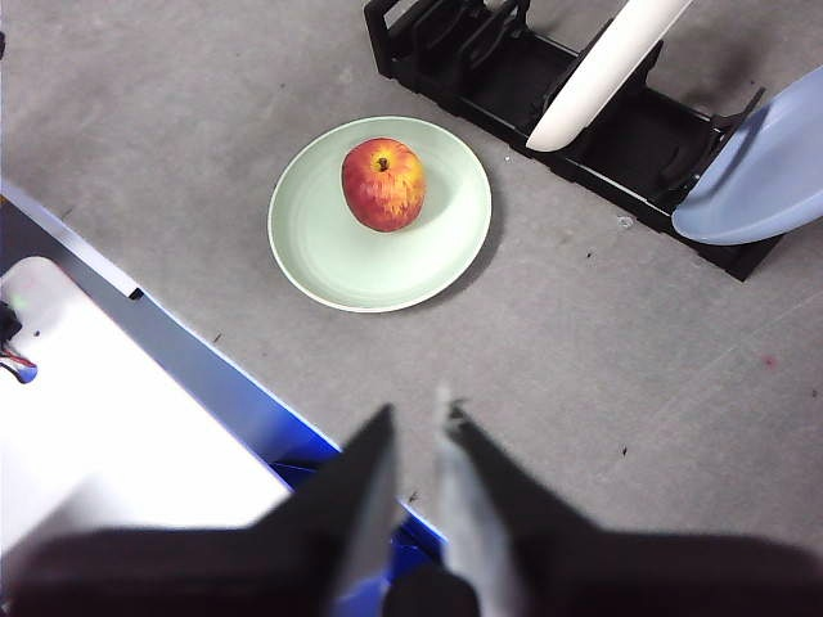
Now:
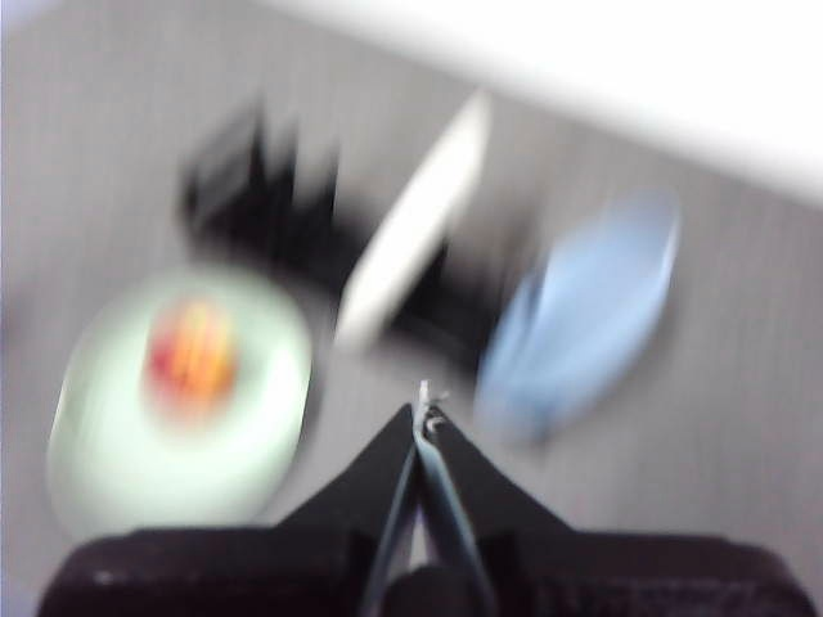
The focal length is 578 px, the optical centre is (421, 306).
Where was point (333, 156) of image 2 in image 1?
out of view
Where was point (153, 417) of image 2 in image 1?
[348, 246]
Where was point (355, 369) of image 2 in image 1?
[537, 212]
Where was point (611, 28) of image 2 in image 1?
out of view
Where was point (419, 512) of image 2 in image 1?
on the gripper
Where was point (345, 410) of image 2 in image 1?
[525, 252]
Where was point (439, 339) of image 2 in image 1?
[630, 185]
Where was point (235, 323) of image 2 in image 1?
[419, 162]
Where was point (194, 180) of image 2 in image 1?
[381, 12]
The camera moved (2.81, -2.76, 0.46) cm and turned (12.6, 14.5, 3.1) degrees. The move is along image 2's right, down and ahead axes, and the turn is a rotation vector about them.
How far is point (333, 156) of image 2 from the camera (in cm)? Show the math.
Same point in image 1: out of view, so can't triangulate
Depth ≈ 69.8 cm
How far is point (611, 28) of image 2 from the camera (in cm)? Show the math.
Same point in image 1: out of view, so can't triangulate
Depth ≈ 69.5 cm
